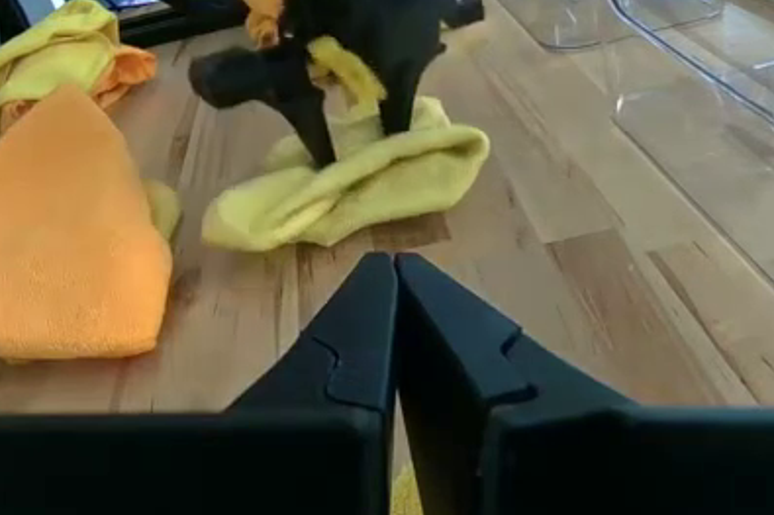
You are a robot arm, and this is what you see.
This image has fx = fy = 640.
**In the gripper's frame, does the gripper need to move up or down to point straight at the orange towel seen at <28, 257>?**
down

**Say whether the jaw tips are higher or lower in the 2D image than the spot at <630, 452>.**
higher

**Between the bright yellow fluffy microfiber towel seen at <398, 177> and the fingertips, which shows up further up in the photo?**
the bright yellow fluffy microfiber towel seen at <398, 177>

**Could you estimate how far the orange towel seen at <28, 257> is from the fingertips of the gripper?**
29.6 cm

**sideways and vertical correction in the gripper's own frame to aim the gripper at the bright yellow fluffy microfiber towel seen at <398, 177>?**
right 2.3 cm, then down 7.3 cm

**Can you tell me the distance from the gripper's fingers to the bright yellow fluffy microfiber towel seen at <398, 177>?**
25.3 cm

